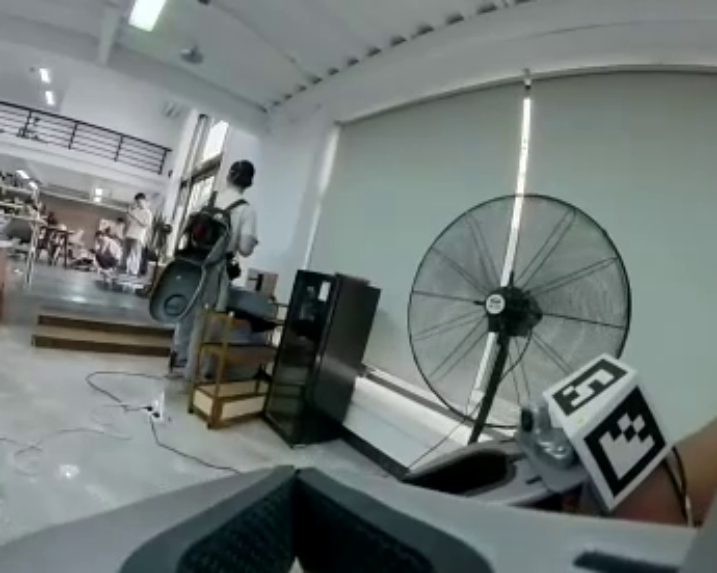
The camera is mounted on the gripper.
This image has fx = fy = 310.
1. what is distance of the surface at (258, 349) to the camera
Roughly 2.14 m.
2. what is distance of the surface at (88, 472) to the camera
Roughly 0.85 m.
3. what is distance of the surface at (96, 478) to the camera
Roughly 0.85 m.
